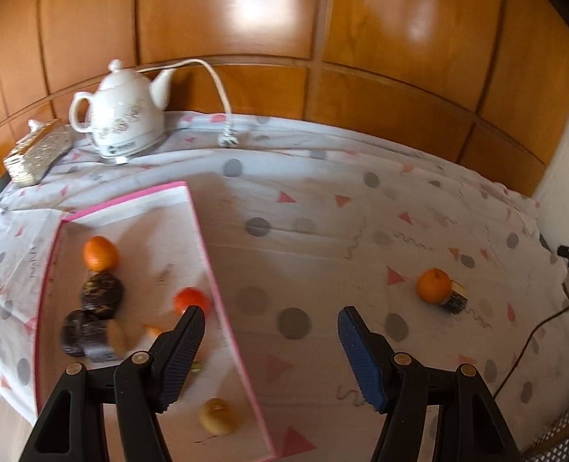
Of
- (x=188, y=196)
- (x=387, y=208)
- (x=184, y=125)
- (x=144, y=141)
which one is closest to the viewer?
(x=188, y=196)

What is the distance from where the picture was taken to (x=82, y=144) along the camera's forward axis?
0.428 metres

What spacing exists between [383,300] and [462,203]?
1.000ft

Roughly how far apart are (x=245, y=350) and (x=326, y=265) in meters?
0.121

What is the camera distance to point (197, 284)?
21.3cm

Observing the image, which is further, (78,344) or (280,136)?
(280,136)

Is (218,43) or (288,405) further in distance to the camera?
(218,43)

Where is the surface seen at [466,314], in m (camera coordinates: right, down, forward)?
(0.225, 0.097, 0.224)

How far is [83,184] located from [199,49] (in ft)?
1.116

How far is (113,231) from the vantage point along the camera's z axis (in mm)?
247

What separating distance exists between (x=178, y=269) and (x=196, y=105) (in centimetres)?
40.1

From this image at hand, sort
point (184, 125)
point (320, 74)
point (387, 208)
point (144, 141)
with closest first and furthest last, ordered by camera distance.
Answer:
1. point (387, 208)
2. point (144, 141)
3. point (320, 74)
4. point (184, 125)

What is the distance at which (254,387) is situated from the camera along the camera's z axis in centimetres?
15.7

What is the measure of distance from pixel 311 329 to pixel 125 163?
1.371 feet

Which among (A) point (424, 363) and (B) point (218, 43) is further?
(B) point (218, 43)

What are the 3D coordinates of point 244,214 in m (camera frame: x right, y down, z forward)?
(-0.047, -0.019, 0.289)

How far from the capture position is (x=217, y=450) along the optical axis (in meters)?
0.115

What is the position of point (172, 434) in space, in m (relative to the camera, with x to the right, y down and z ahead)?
(-0.080, 0.148, 0.117)

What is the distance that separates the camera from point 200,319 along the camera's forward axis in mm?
102

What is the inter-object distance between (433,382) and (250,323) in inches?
6.32

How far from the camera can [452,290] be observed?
21.5 centimetres

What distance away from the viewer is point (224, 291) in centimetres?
21.5

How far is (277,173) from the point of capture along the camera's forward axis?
0.353 metres
